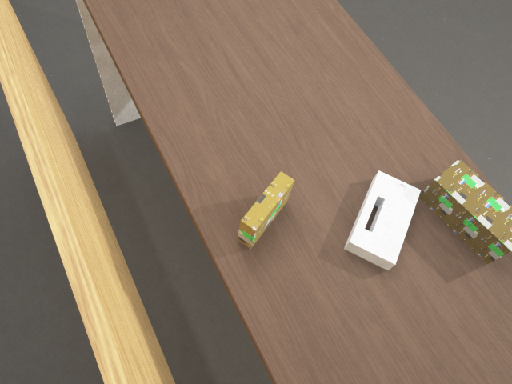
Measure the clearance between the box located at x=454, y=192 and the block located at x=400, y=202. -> About 1.1 cm
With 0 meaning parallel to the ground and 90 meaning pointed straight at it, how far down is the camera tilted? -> About 62 degrees
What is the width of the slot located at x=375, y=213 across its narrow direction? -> About 1.6 cm
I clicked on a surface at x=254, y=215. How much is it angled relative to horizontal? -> About 0 degrees
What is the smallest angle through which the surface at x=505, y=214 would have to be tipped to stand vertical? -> About 90 degrees
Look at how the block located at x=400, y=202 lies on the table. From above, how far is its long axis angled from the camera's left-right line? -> About 64 degrees
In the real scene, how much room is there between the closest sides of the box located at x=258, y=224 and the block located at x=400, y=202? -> About 14.2 cm
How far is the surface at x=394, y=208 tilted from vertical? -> About 90 degrees
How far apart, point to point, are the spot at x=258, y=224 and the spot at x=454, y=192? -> About 40.1 cm
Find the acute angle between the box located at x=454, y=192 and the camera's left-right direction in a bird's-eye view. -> About 51 degrees
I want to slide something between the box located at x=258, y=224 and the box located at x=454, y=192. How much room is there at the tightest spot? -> About 28.5 cm
